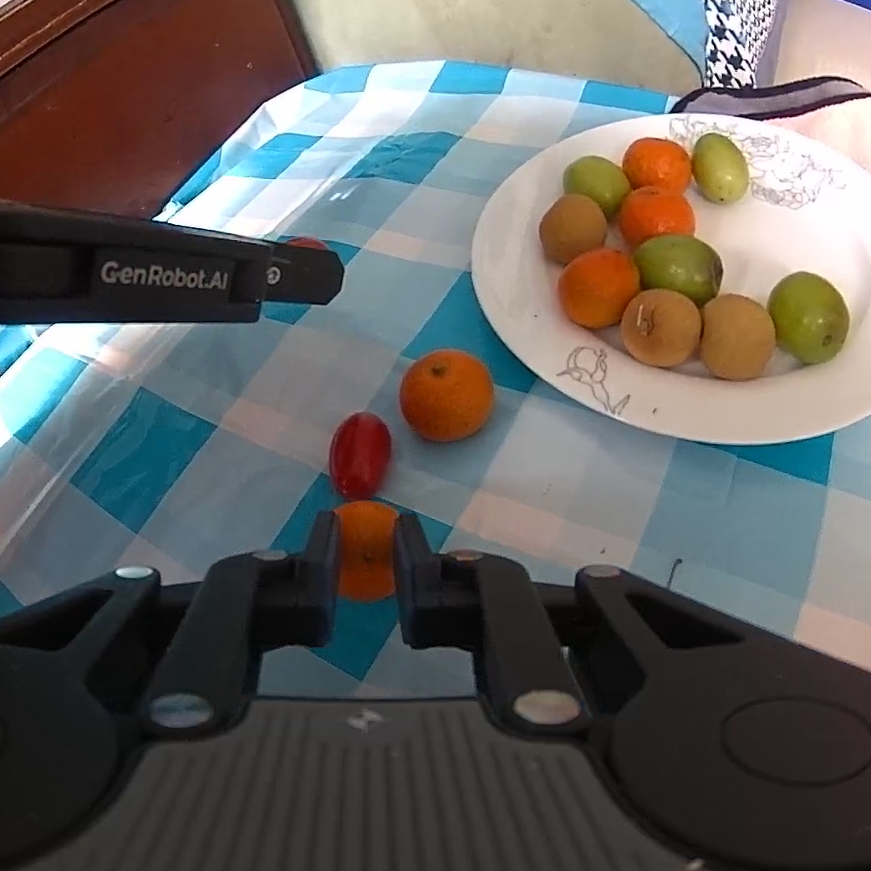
estimated 3D distance, the green fruit seen at 810,314 to the white plate seen at 814,212: 4 in
distant one of the green fruit seen at 810,314, the white plate seen at 814,212: the white plate
depth at the orange seen at 447,394: 8 in
